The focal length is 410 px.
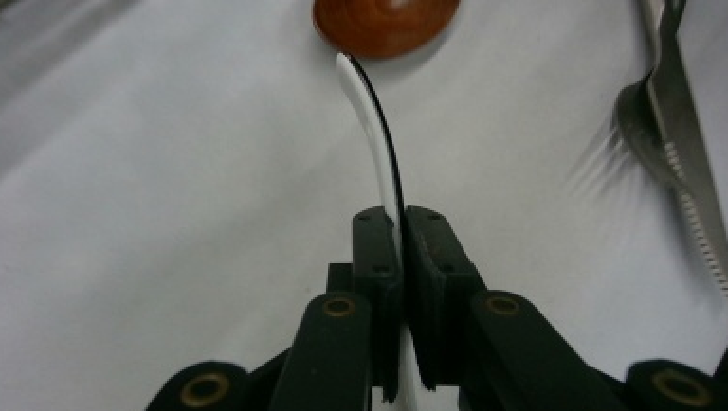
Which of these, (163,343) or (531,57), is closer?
(163,343)

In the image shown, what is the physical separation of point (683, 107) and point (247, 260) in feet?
0.604

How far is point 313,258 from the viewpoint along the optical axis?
13.8cm

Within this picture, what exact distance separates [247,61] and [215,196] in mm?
49

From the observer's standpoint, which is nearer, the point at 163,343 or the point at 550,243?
the point at 163,343

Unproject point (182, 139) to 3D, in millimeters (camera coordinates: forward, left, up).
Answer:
(136, 60, 22)

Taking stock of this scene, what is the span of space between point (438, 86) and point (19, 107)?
0.462ft

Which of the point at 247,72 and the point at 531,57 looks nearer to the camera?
the point at 247,72

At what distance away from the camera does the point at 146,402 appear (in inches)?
4.76

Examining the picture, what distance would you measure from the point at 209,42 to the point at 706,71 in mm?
219

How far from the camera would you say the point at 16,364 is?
115 mm

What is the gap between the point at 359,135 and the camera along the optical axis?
14.9 centimetres

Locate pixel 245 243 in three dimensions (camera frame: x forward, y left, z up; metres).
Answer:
(0.135, 0.039, -0.012)

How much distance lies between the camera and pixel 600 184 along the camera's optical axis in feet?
0.550

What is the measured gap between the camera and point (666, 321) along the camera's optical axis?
0.538 ft

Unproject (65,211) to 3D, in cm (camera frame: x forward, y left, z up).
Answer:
(12.5, 9.2, -0.2)

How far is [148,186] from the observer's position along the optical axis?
13.1 cm

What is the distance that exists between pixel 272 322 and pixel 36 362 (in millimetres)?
67

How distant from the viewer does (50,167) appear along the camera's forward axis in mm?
126

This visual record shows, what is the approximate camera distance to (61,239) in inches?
4.85

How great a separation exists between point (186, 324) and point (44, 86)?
0.088 m
